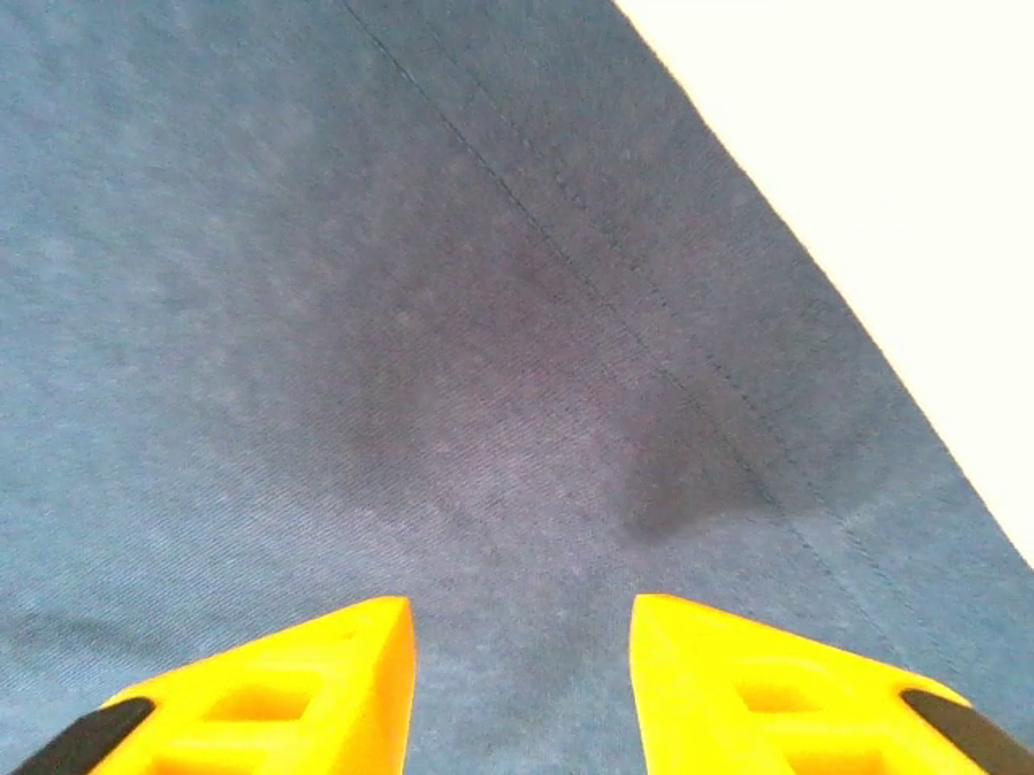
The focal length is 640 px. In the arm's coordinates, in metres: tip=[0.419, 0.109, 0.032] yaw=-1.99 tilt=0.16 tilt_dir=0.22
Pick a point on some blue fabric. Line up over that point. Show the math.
Blue fabric: pixel (396, 297)
Spot straight below the gripper: (530, 552)
Gap right in the image ≈ -0.020 m
Gap up in the image ≈ 0.045 m
Image right, in the arm's axes = (cos(yaw), sin(yaw)) = (cos(-1.99), sin(-1.99)) = (-0.407, -0.913)
Image up, in the arm's axes = (-sin(yaw), cos(yaw)) = (0.913, -0.407)
Move = gap right * image right + gap up * image up = -0.020 * (-0.407, -0.913) + 0.045 * (0.913, -0.407) = (0.049, 0.000) m
Goal = tip + move = (0.419, 0.109) + (0.049, 0.000) = (0.468, 0.109) m
Length of the move = sqrt(0.049^2 + 0.000^2) = 0.049 m
Already lined up (within 0.02 m)? 0.049 >= 0.02, so no
